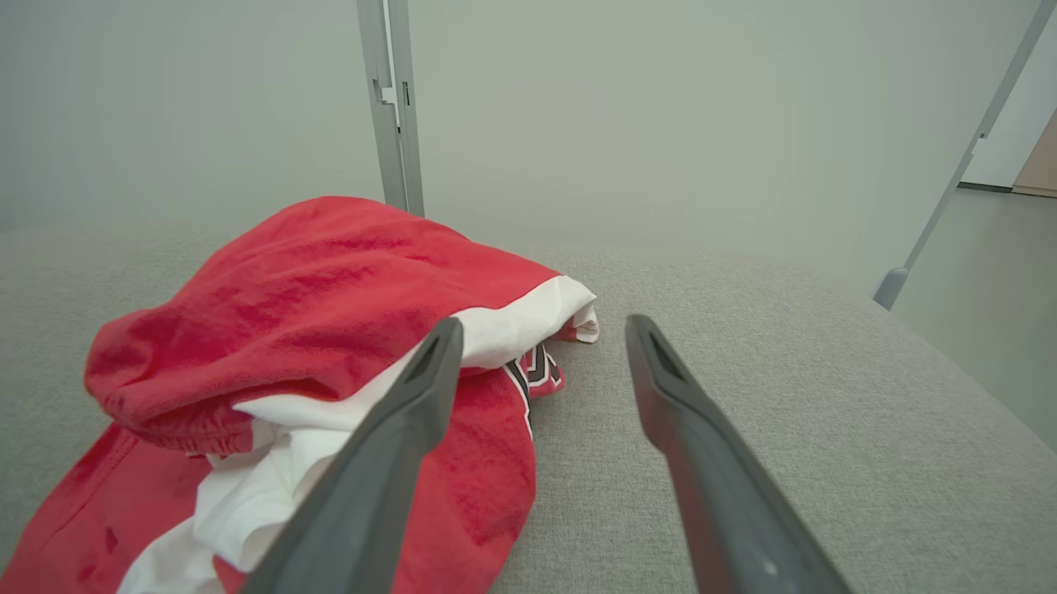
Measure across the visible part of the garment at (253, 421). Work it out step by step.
Actual size ≈ 18.3 cm
Edge pixels: (89, 356), (520, 527)
Size in the image = √((520 − 89)² + (527 − 356)²) = 464 px
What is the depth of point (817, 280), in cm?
43.2
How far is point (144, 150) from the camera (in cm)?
72.8
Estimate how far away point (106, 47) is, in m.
0.636
